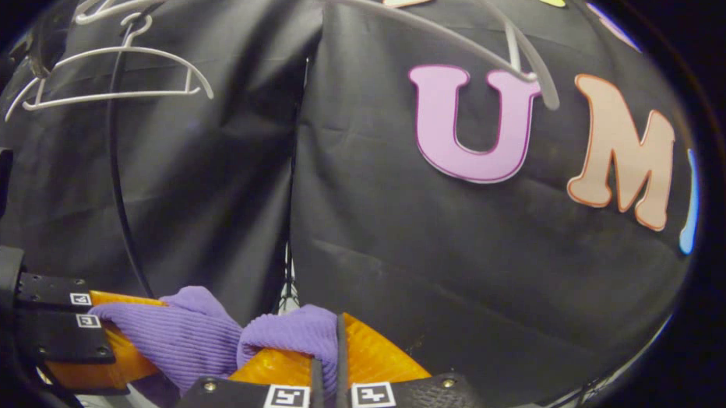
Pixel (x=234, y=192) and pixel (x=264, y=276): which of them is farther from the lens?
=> Pixel (x=264, y=276).
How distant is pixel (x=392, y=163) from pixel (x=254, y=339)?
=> 23.2 inches.
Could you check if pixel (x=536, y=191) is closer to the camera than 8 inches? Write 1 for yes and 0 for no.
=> 0
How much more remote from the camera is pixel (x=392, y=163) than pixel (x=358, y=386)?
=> 22.5 inches.
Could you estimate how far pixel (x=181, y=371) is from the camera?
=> 2.9 inches.
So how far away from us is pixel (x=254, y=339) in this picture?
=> 3.5 inches.
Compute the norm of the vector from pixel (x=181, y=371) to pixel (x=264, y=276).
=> 28.9 inches.
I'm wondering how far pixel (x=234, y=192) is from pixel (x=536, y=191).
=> 29.5 inches.
